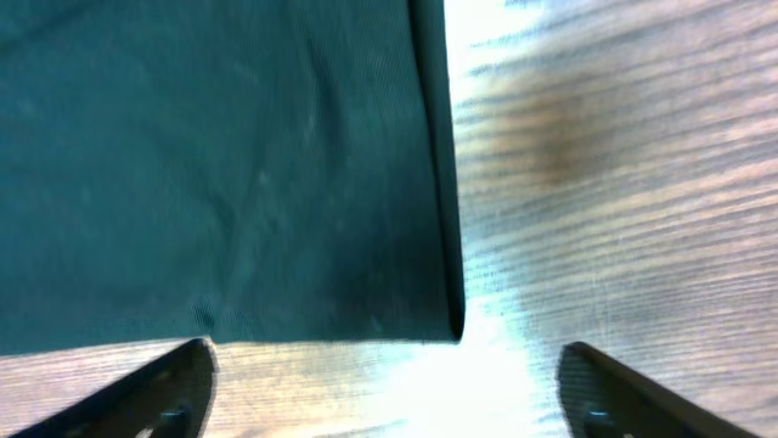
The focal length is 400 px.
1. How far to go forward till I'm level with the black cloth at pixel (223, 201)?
The black cloth at pixel (223, 201) is 79 mm ahead.
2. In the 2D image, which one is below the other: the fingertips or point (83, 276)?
In the 2D image, the fingertips are below point (83, 276).
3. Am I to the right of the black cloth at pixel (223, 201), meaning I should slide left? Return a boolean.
True
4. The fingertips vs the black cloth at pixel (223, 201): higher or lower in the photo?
The fingertips are lower in the photo.
